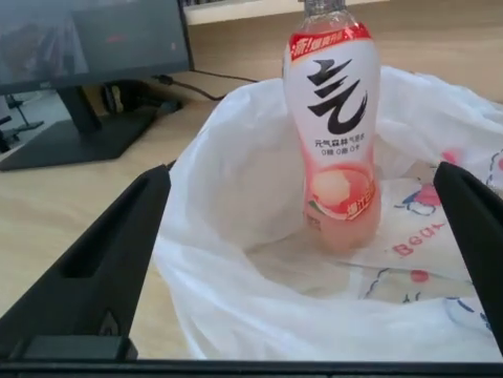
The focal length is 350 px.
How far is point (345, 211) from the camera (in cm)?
27.0
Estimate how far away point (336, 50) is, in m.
0.207
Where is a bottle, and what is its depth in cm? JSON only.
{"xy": [330, 59], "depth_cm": 20.8}
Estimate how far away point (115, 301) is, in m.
0.081
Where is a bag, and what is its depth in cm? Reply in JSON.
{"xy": [277, 302], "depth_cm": 20.6}
